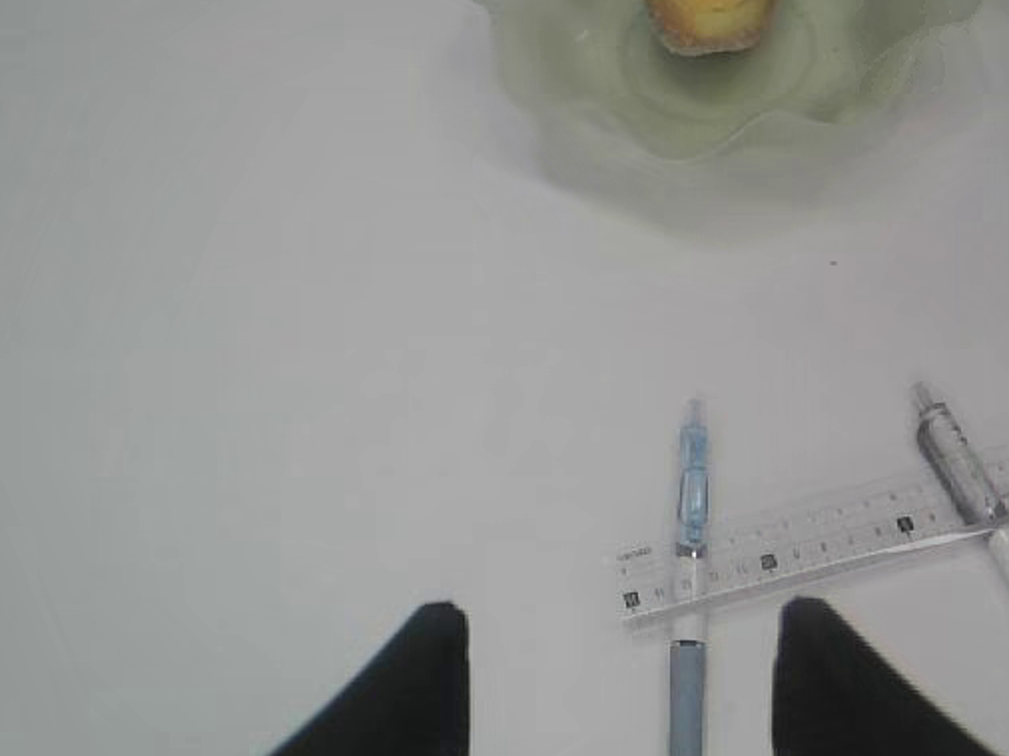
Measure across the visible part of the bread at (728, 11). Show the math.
Physical size ≈ 5.4 cm
Endpoints: (649, 11), (772, 11)
Size in pixels = 772 - 649 = 123 px
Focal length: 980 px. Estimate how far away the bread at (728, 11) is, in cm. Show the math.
Depth = focal length · physical size / size in pixels = 980 · 5.4 / 123 = 43.0 cm
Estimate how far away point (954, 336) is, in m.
0.39
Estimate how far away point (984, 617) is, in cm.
34.0
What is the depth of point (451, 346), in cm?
41.3
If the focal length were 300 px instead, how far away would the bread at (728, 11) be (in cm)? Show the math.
Depth = focal length · physical size / size in pixels = 300 · 5.4 / 123 = 13.2 cm
